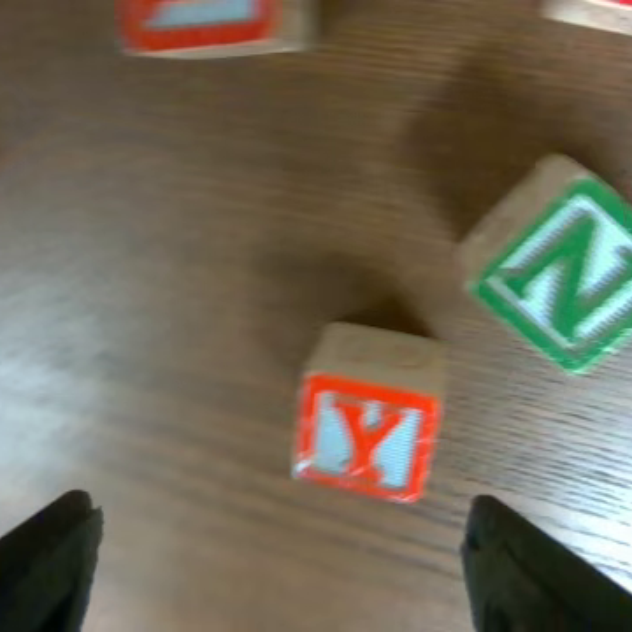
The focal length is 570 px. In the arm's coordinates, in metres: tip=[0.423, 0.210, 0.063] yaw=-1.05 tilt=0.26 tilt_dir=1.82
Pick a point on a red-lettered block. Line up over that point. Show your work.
Red-lettered block: at (371, 406)
Spot straight below the gripper: (319, 410)
Error right in the picture: about 0.012 m
Error up in the picture: about 0.003 m
Picture right, in the arm's axes = (cos(yaw), sin(yaw)) = (cos(-1.05), sin(-1.05)) = (0.498, -0.867)
Picture up, in the arm's axes = (-sin(yaw), cos(yaw)) = (0.867, 0.498)
Move = error right * picture right + error up * picture up = 0.012 * (0.498, -0.867) + 0.003 * (0.867, 0.498) = (0.009, -0.009) m
Target = tip + move = (0.423, 0.210) + (0.009, -0.009) = (0.432, 0.201) m
Length of the move = sqrt(0.009^2 + (-0.009)^2) = 0.013 m
Lined up before moving (within 0.02 m)? 0.013 < 0.02, so yes
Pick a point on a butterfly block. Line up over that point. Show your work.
Butterfly block: at (183, 28)
Spot straight below the gripper: (319, 410)
Error right in the picture: about -0.027 m
Error up in the picture: about 0.079 m
Picture right, in the arm's axes = (cos(yaw), sin(yaw)) = (cos(-1.05), sin(-1.05)) = (0.498, -0.867)
Picture up, in the arm's axes = (-sin(yaw), cos(yaw)) = (0.867, 0.498)
Move = error right * picture right + error up * picture up = -0.027 * (0.498, -0.867) + 0.079 * (0.867, 0.498) = (0.055, 0.063) m
Target = tip + move = (0.423, 0.210) + (0.055, 0.063) = (0.478, 0.273) m
Length of the move = sqrt(0.055^2 + 0.063^2) = 0.084 m
Lined up before moving (within 0.02 m)? 0.084 >= 0.02, so no
